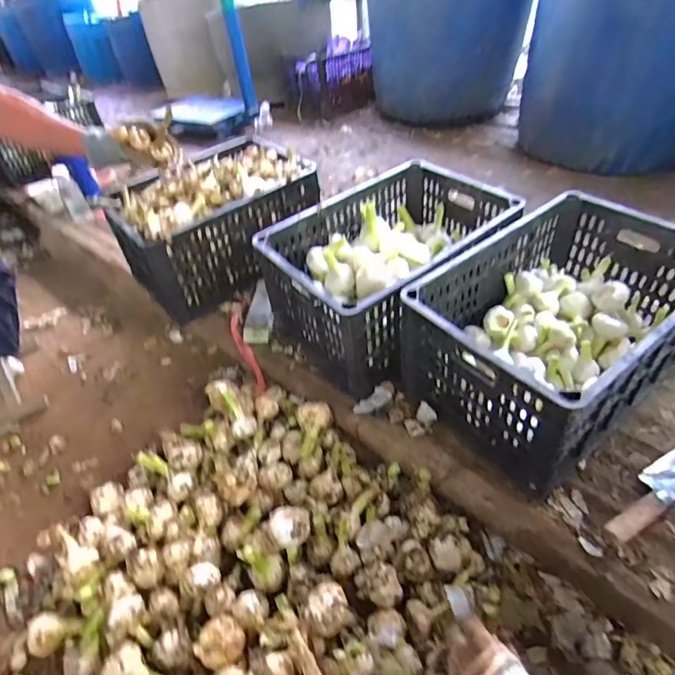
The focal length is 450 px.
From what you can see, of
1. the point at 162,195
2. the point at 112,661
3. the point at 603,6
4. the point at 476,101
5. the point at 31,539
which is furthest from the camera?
the point at 476,101

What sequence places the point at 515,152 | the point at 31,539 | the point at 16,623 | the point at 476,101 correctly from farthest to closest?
the point at 476,101 > the point at 515,152 > the point at 31,539 > the point at 16,623

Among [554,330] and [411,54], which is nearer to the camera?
[554,330]

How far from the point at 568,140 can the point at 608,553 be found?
60.51 inches

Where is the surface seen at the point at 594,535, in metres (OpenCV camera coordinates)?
(0.374, 0.287, 0.659)

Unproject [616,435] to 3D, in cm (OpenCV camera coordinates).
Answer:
(47.8, 16.9, 77.7)

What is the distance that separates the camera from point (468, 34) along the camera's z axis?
5.678 ft

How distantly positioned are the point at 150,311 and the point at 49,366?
0.988 ft

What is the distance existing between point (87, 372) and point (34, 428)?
0.189 metres

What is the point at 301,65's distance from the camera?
2.227 m

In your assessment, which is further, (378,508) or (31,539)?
(31,539)

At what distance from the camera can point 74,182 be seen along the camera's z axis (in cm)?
154.7

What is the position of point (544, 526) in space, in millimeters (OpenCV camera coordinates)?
(303, 277, 664)

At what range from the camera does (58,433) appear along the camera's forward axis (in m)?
1.020

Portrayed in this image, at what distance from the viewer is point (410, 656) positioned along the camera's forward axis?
1.957 feet

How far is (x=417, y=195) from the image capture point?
43.53 inches

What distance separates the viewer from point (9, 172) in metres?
2.082

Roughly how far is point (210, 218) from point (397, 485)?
2.243 feet

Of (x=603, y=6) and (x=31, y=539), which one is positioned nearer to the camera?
(x=31, y=539)

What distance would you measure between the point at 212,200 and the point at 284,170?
21.3cm

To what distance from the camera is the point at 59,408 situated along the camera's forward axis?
1.081 m

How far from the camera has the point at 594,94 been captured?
147.7 cm
